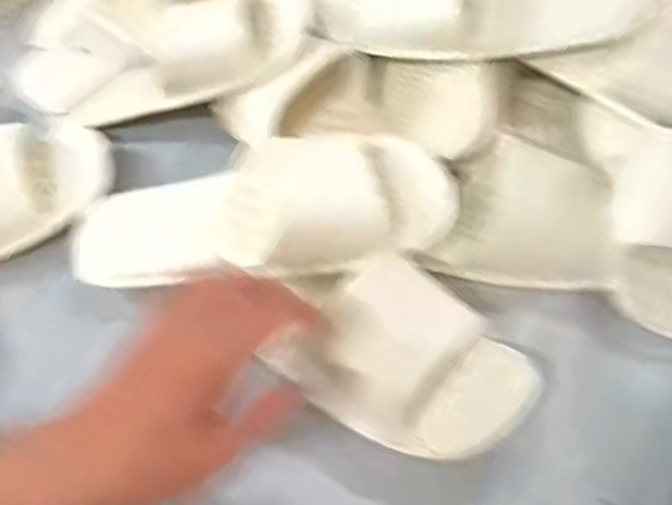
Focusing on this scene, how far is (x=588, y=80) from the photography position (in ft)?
1.611

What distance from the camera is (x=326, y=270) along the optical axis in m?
0.431

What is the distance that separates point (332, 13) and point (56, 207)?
0.254 meters

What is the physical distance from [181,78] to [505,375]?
0.342 meters

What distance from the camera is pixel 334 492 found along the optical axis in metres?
0.378

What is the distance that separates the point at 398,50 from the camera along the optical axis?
0.512 m

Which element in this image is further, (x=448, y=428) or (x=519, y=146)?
(x=519, y=146)

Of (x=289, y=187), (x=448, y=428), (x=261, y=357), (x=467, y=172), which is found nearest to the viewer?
(x=261, y=357)

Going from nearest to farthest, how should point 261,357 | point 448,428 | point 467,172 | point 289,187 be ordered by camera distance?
point 261,357
point 448,428
point 289,187
point 467,172

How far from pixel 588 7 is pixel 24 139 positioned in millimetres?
430

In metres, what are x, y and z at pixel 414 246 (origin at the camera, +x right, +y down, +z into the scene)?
(0.051, -0.004, 0.449)

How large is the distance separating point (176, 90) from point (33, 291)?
0.664ft

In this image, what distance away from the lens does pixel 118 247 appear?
0.459 metres

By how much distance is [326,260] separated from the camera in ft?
1.418

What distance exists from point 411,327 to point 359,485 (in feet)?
0.308

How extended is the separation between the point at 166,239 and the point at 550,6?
0.324m

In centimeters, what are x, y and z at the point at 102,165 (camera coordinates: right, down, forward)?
(-18.0, -6.7, 51.1)

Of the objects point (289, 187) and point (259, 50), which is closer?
point (289, 187)

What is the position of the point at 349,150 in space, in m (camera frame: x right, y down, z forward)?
(0.009, -0.069, 0.463)

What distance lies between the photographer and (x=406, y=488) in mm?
376

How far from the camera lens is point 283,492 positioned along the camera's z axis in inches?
14.82

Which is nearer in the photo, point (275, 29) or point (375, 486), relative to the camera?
point (375, 486)

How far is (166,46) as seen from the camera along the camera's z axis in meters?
0.553
